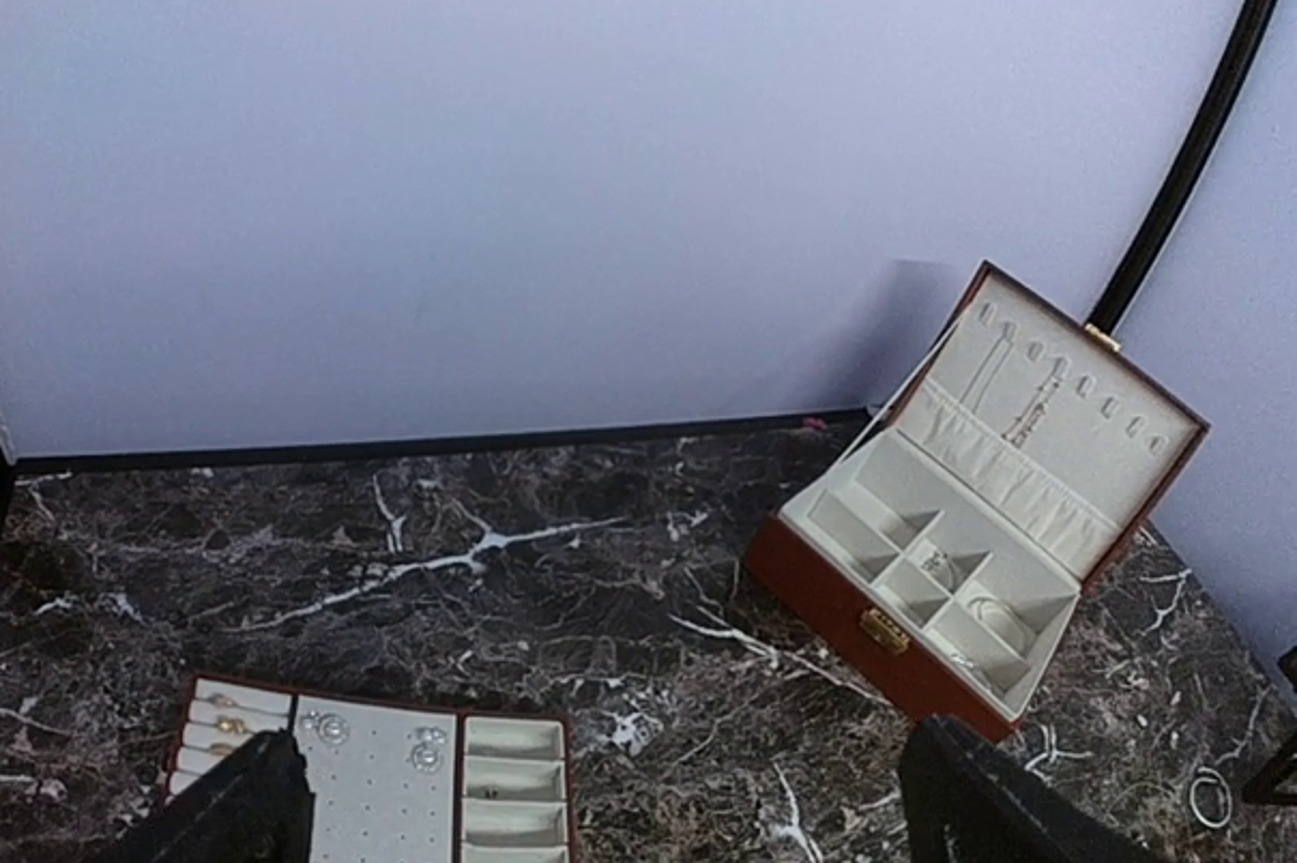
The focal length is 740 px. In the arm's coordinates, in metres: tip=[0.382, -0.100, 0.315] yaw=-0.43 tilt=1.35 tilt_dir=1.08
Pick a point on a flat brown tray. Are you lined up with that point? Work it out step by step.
Flat brown tray: pixel (316, 694)
Going straight down, the gripper lands: below the image
Error right in the image: about -0.094 m
Error up in the image: about 0.145 m
Image right, in the arm's axes = (cos(yaw), sin(yaw)) = (cos(-0.43), sin(-0.43)) = (0.909, -0.417)
Image up, in the arm's axes = (-sin(yaw), cos(yaw)) = (0.417, 0.909)
Move = error right * image right + error up * image up = -0.094 * (0.909, -0.417) + 0.145 * (0.417, 0.909) = (-0.025, 0.171) m
New position = tip + move = (0.382, -0.100) + (-0.025, 0.171) = (0.357, 0.071) m
Length of the move = sqrt((-0.025)^2 + 0.171^2) = 0.173 m
Lined up (within 0.02 m)? 0.173 >= 0.02, so no
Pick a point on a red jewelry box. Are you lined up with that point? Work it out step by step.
Red jewelry box: pixel (847, 608)
Going straight down, the gripper lands: below the image
Error right in the image: about 0.232 m
Error up in the image: about 0.241 m
Image right, in the arm's axes = (cos(yaw), sin(yaw)) = (cos(-0.43), sin(-0.43)) = (0.909, -0.417)
Image up, in the arm's axes = (-sin(yaw), cos(yaw)) = (0.417, 0.909)
Move = error right * image right + error up * image up = 0.232 * (0.909, -0.417) + 0.241 * (0.417, 0.909) = (0.311, 0.122) m
New position = tip + move = (0.382, -0.100) + (0.311, 0.122) = (0.693, 0.022) m
Length of the move = sqrt(0.311^2 + 0.122^2) = 0.334 m
Lined up (within 0.02 m)? 0.334 >= 0.02, so no
